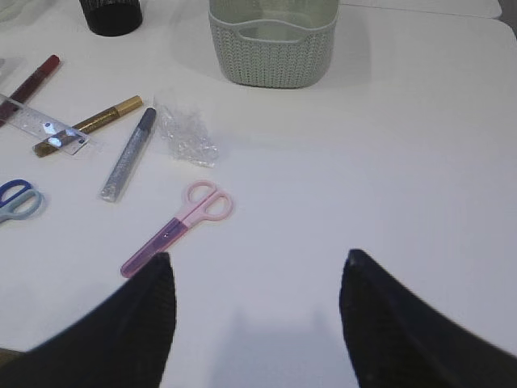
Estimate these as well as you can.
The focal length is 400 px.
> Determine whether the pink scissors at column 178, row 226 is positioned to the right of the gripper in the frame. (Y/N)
N
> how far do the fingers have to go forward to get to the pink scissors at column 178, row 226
22.5 cm
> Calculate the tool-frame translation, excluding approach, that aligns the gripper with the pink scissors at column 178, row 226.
7.0 cm to the left / 12.3 cm down
